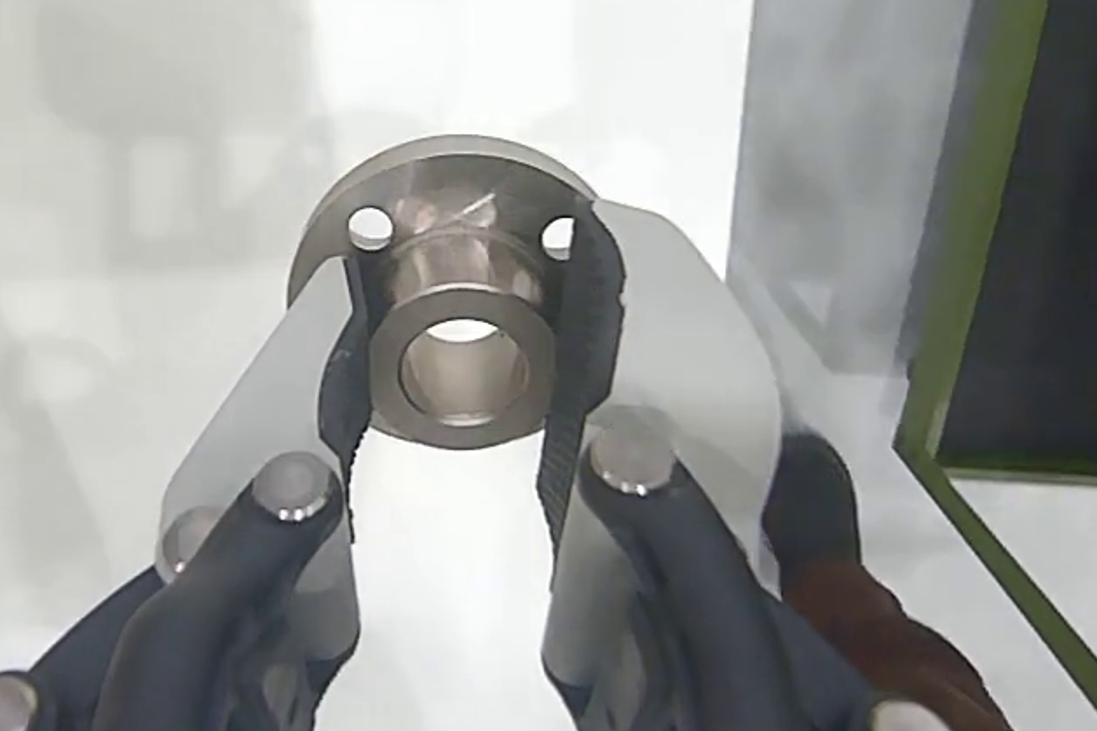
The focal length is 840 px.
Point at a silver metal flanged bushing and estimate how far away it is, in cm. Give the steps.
Position in the image: (459, 231)
Endpoints: (401, 436), (459, 136)
Size in pixels = sqrt((459 - 401)^2 + (436 - 136)^2) = 306 px
Actual size ≈ 5.1 cm
Distance = focal length * actual size / size in pixels = 840 * 5.1 / 306 = 14.0 cm
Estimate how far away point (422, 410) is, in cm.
14.2
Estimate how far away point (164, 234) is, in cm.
24.8
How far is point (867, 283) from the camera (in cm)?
85.6
